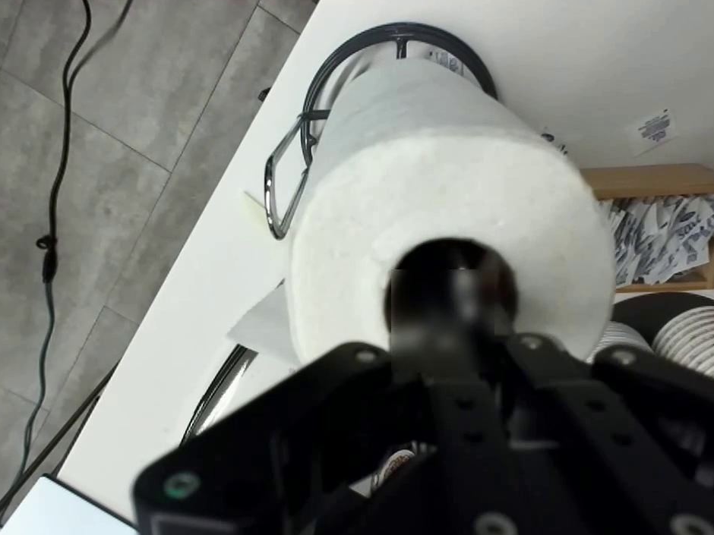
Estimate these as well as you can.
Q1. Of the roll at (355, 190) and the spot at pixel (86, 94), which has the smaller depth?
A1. the roll at (355, 190)

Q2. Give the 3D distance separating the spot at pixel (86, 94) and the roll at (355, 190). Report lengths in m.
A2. about 1.402 metres

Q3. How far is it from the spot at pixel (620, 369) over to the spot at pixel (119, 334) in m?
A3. about 1.673 metres

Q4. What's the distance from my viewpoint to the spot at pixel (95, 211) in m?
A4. about 1.460 metres

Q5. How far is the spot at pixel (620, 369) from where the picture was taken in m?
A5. about 0.116 metres

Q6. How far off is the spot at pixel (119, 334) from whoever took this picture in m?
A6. about 1.606 metres

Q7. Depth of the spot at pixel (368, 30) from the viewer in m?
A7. about 0.440 metres

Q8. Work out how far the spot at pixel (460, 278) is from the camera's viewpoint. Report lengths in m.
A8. about 0.167 metres

